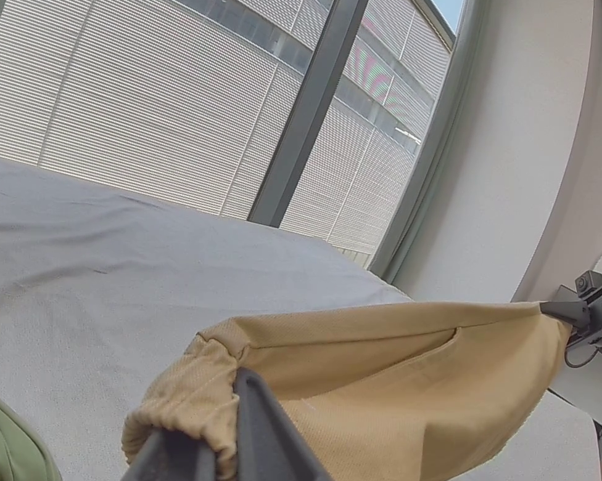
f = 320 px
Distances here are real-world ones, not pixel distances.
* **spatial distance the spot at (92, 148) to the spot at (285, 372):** 1167 millimetres
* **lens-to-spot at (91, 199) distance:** 740 millimetres
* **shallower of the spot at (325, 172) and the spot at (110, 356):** the spot at (110, 356)
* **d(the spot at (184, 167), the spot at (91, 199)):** 539 millimetres
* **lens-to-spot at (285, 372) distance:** 105 millimetres
